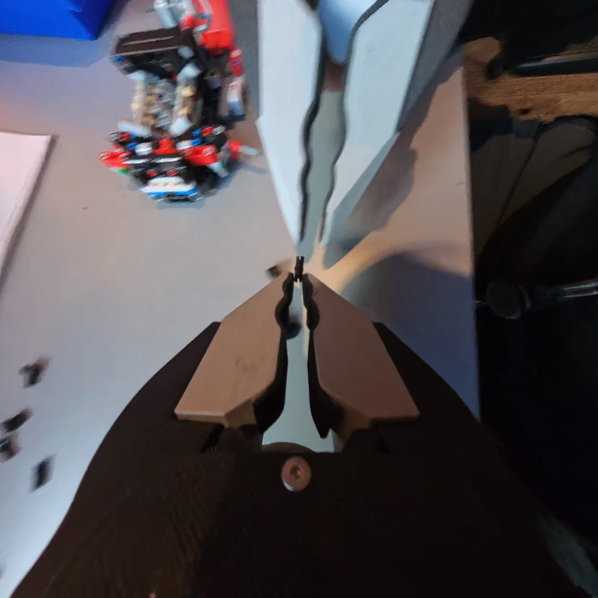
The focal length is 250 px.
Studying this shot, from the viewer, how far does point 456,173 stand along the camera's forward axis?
168 mm

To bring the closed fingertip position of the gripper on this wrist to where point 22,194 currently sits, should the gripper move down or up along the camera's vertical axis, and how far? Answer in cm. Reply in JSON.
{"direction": "up", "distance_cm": 7.5}

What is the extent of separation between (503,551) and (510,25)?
30.7 centimetres

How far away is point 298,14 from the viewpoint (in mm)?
97

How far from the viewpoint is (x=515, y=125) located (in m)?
0.27

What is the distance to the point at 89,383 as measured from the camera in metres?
0.18

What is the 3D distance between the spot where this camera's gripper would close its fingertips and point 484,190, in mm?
246

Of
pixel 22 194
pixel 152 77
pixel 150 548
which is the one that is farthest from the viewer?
pixel 22 194

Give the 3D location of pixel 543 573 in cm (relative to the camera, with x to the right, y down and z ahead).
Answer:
(4.0, 4.5, 4.1)

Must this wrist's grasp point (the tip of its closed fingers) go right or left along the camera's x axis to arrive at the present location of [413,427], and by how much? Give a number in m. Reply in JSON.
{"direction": "right", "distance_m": 0.029}

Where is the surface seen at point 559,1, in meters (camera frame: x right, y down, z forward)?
(0.181, -0.207, 0.174)

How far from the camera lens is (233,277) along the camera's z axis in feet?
0.59

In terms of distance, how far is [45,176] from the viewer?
0.22 m

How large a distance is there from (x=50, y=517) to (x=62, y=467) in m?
0.03

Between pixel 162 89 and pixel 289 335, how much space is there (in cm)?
19.0

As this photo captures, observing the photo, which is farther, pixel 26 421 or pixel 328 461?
pixel 26 421

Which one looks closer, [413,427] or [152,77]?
[413,427]

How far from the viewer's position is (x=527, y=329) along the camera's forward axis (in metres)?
0.17

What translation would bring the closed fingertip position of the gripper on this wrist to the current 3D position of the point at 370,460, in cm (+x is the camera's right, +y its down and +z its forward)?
(1.5, 4.8, -10.1)

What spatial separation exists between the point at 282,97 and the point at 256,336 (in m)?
0.10

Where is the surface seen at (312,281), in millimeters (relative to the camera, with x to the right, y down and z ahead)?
(7, -9, 121)

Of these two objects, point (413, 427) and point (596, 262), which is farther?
point (596, 262)

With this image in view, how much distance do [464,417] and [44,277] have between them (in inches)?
11.30

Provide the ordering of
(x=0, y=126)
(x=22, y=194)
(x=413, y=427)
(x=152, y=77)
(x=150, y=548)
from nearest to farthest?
(x=150, y=548)
(x=413, y=427)
(x=152, y=77)
(x=22, y=194)
(x=0, y=126)

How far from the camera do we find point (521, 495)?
0.631 ft

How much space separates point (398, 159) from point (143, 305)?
8.34 inches

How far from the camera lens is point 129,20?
235 mm
